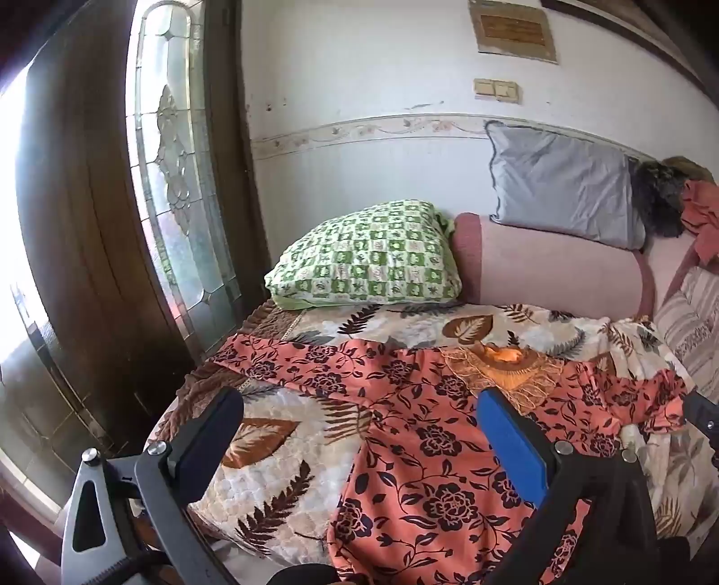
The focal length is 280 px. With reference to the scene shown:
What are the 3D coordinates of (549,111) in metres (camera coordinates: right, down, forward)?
(0.700, -0.719, 0.620)

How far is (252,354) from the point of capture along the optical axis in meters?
0.605

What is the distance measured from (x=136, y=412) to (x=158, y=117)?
1.001m

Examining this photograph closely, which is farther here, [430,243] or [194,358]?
[194,358]

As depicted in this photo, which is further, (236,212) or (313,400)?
(236,212)

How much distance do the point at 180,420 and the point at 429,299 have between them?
0.649m

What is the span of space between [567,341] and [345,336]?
0.576m

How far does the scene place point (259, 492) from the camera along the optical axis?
32.5cm

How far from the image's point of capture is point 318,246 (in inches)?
29.65

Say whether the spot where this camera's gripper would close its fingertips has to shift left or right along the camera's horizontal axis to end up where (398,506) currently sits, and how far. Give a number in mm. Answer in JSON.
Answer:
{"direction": "right", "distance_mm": 52}

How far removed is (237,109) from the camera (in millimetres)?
887

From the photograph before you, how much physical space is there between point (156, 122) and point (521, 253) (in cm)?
127.0

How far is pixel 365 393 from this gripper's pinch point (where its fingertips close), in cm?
37.2

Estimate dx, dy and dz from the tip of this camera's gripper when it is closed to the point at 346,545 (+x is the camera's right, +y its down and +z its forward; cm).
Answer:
(-1.5, 26.5, 12.3)

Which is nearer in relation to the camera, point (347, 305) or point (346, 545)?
point (346, 545)

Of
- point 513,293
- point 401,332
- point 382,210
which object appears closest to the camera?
point 401,332

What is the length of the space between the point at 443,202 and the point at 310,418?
88.7 cm

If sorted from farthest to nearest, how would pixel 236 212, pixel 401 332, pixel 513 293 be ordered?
pixel 236 212
pixel 513 293
pixel 401 332

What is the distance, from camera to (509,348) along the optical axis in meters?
0.548

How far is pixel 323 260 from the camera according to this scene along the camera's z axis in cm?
71.8

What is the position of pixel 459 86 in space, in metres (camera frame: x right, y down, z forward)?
(0.373, -0.818, 0.718)

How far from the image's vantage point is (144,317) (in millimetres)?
696

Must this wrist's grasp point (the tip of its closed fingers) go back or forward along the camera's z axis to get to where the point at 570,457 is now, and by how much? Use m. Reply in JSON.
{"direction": "back", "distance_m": 0.076}

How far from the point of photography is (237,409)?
101mm

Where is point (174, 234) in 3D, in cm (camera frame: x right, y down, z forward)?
(-64.5, -26.1, 78.5)

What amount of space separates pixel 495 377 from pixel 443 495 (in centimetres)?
27.9

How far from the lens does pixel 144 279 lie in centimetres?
68.4
